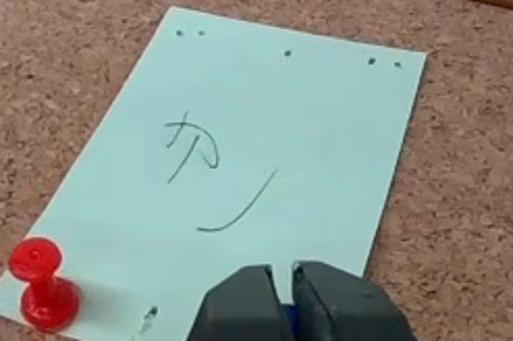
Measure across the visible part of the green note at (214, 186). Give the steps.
Actual size ≈ 5.1 cm
Opposite edges: (83, 149), (377, 233)
Apparent size = √((377 - 83)² + (233 - 149)²) = 306 px
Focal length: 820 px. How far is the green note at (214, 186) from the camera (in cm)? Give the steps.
Depth = focal length · actual size / apparent size = 820 · 5.1 / 306 = 13.7 cm
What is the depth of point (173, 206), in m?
0.129
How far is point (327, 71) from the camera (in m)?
0.150
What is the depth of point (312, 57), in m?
0.153
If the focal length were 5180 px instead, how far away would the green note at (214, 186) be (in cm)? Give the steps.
Depth = focal length · actual size / apparent size = 5180 · 5.1 / 306 = 86.3 cm
